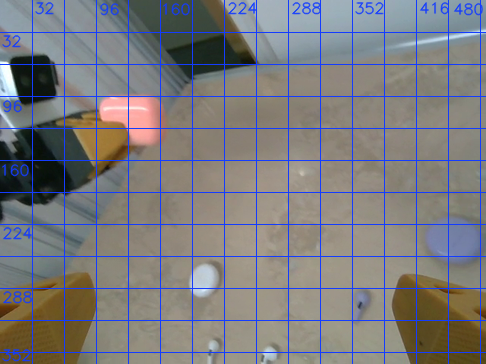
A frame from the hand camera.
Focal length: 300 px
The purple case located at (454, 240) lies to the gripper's right.
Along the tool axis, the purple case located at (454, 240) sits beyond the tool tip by 17 cm.
